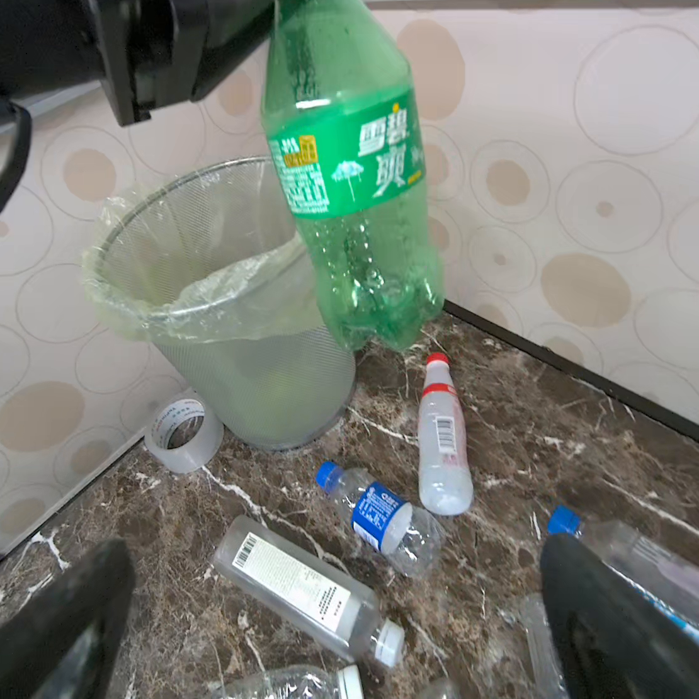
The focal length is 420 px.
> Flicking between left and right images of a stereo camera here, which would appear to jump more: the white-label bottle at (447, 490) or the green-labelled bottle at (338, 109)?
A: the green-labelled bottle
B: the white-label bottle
A
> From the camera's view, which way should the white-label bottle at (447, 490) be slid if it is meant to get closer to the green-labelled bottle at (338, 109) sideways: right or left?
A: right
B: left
B
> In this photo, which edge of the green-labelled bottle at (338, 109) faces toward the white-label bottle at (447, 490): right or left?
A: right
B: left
A
